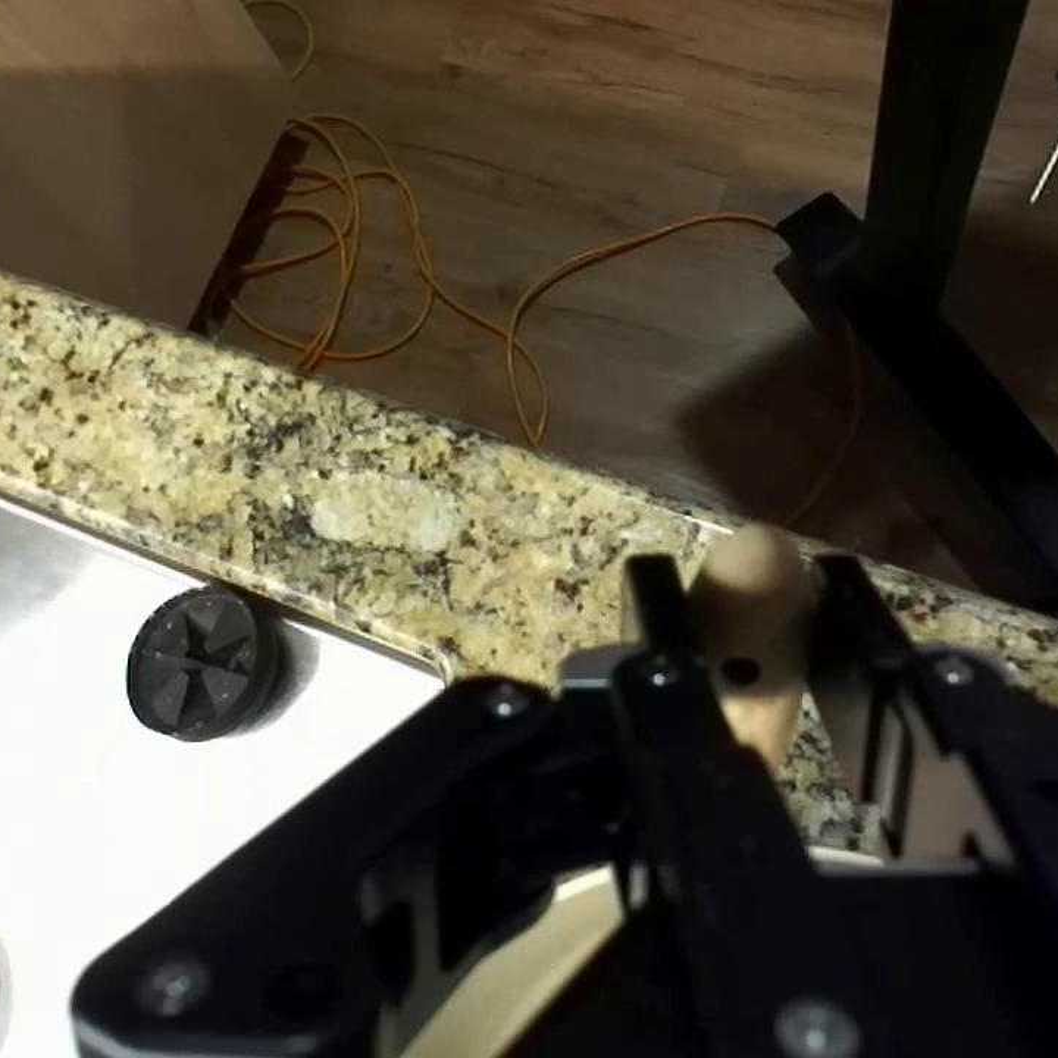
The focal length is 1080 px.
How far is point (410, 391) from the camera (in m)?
1.406
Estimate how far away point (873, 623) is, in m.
0.143
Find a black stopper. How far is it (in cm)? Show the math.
Pixel: (207, 651)
Edges: (128, 663), (279, 663)
Size in the image = 279 - 128 = 151 px
True size: about 8.4 cm
Depth = focal length * true size / size in the image = 1080 * 8.4 / 151 = 60.1 cm
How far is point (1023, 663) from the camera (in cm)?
37.6
